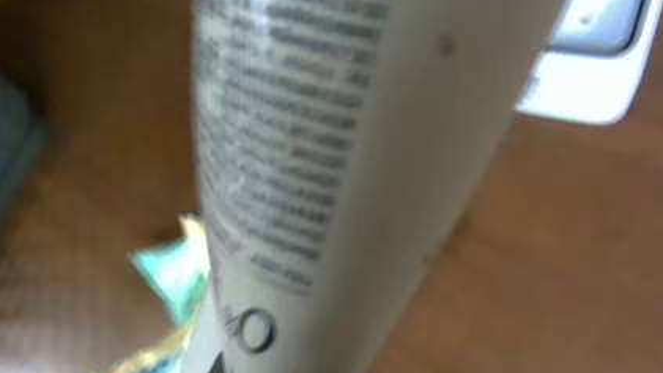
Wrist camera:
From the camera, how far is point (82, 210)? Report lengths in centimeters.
56.7 cm

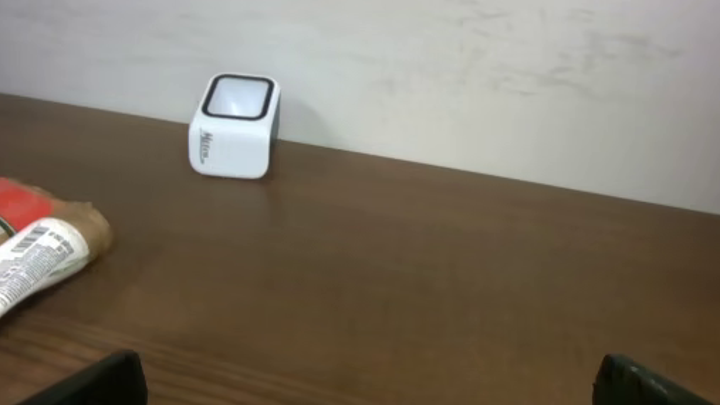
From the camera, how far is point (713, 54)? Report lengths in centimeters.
51.0 cm

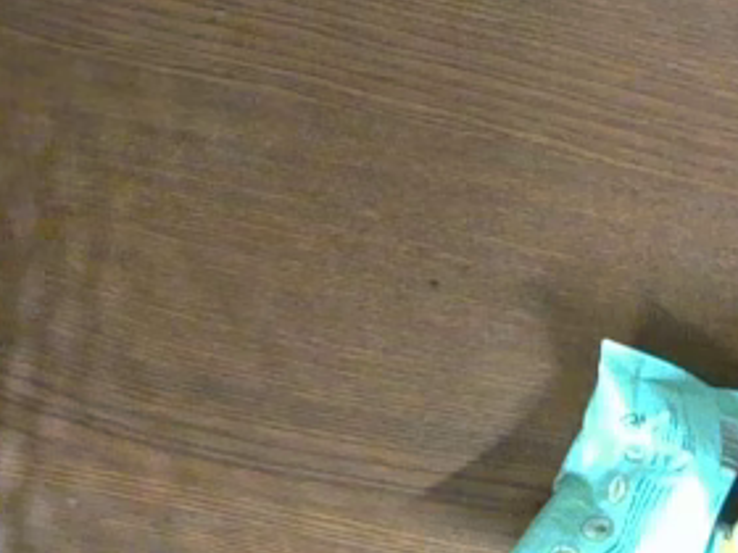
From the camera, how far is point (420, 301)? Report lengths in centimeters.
37.8 cm

